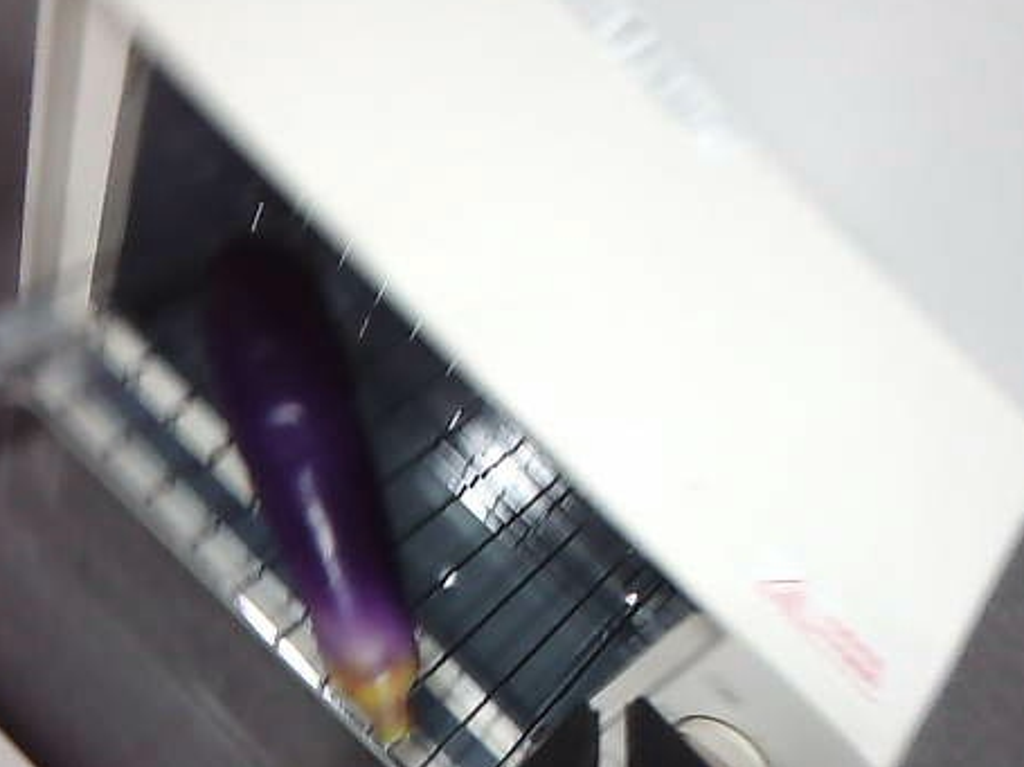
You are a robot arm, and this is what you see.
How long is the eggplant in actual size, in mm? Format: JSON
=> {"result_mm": 194}
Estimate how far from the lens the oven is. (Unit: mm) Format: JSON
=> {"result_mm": 349}
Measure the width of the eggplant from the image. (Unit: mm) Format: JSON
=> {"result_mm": 40}
